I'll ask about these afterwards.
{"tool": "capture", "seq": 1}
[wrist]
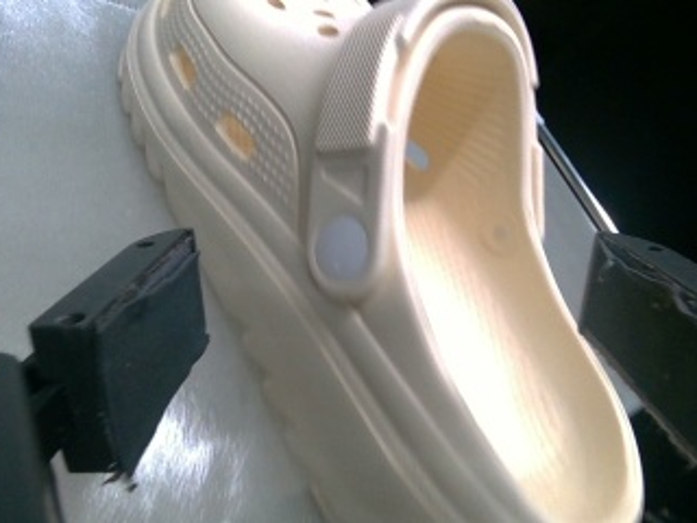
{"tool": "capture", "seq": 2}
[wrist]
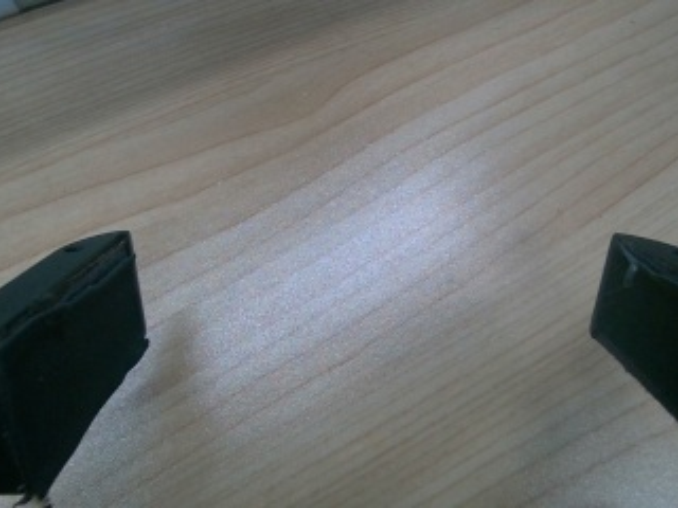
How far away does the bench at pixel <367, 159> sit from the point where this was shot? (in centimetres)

13

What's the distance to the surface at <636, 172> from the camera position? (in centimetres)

14

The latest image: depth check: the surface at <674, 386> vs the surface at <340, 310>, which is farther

surface at <340, 310>

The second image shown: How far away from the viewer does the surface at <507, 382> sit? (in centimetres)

11

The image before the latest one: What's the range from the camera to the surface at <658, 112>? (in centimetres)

77

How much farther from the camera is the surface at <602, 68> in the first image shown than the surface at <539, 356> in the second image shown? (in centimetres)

70

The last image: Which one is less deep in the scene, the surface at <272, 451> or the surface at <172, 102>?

surface at <272, 451>

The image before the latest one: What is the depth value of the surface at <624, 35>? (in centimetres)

78

